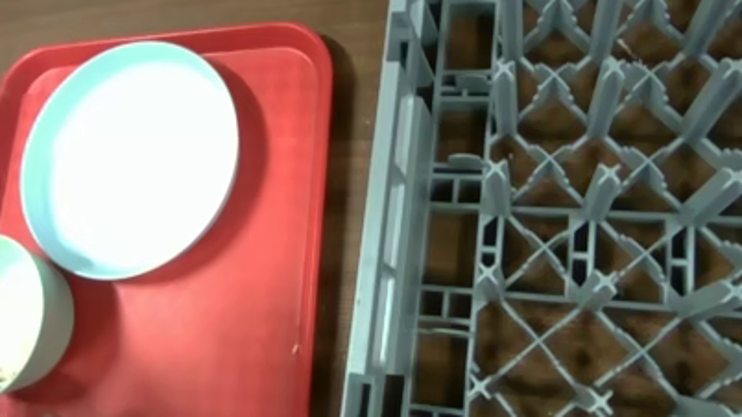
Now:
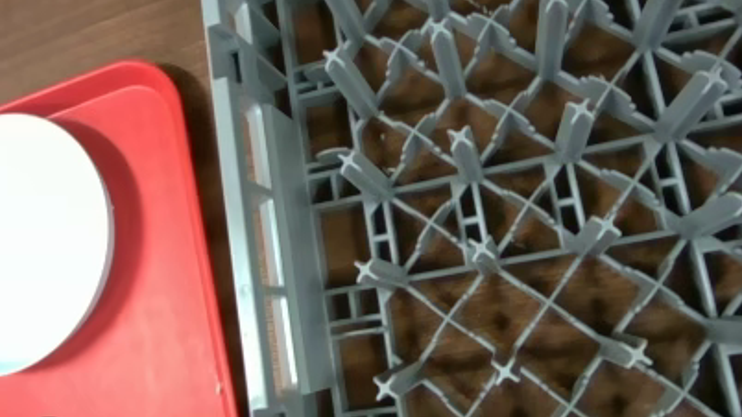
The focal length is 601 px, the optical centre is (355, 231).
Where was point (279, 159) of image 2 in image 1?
[416, 151]
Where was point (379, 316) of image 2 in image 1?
[468, 322]
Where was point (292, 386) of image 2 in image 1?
[379, 363]
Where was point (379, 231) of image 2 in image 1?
[487, 243]
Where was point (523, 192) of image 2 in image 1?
[640, 242]
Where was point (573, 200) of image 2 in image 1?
[686, 262]
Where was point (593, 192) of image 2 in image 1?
[706, 261]
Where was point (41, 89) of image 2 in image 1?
[200, 28]
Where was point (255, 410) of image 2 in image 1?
[351, 373]
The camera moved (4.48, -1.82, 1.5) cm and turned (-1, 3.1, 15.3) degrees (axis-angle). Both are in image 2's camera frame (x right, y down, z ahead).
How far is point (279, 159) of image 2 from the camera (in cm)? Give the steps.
In image 1: (416, 151)
Lens distortion: small
With the camera's turn undone = (416, 151) rotated by (1, -3.1, -15.3) degrees = (359, 132)
Disparity in x = 359 - 279 = 80 px
Pixels from centre = 359 - 355 = 4 px
Depth = (focal length * move right - pixels from centre * move ahead) / disparity = (601 * 4.48 - 4 * 1.5) / 80 = (2692.48 - 6) / 80 = 2686.48 / 80 = 33.6 cm
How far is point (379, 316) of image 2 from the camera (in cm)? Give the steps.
In image 1: (468, 322)
Lens distortion: small
With the camera's turn undone = (468, 322) rotated by (1, -3.1, -15.3) degrees = (453, 282)
Disparity in x = 453 - 379 = 74 px
Pixels from centre = 453 - 355 = 98 px
Depth = (focal length * move right - pixels from centre * move ahead) / disparity = (601 * 4.48 - 98 * 1.5) / 74 = (2692.48 - 147) / 74 = 2545.48 / 74 = 34.4 cm
